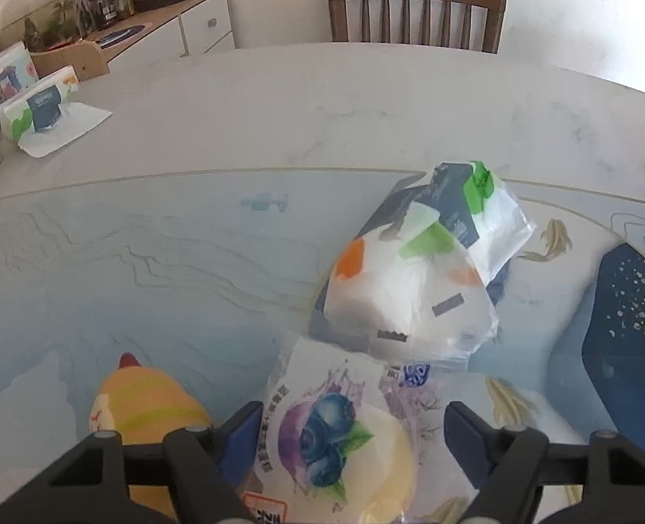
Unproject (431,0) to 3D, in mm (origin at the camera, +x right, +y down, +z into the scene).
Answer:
(266, -711, 929)

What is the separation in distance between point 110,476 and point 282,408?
0.080 m

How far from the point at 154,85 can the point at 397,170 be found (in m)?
0.373

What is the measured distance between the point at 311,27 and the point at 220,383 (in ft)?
3.728

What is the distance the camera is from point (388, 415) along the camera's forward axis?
0.428 ft

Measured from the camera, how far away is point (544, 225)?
0.248m

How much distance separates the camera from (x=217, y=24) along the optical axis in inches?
38.02

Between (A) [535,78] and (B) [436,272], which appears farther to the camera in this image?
(A) [535,78]

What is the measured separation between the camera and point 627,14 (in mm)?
788

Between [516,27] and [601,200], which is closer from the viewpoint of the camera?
[601,200]

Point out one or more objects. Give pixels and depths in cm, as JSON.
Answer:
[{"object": "blueberry bun", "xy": [338, 447], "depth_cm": 12.7}, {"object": "yellow toy", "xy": [146, 417], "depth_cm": 13.5}, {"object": "worktop", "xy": [174, 277], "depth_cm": 24.5}, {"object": "white packet", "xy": [414, 277], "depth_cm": 17.3}]

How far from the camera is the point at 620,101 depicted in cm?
39.2

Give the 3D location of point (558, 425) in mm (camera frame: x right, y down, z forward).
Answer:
(109, 74, 160)

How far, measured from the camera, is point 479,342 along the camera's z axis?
0.170 meters

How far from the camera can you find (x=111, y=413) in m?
0.136

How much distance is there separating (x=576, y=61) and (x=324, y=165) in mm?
1108

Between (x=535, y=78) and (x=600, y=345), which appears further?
(x=535, y=78)

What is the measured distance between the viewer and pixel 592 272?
218 millimetres
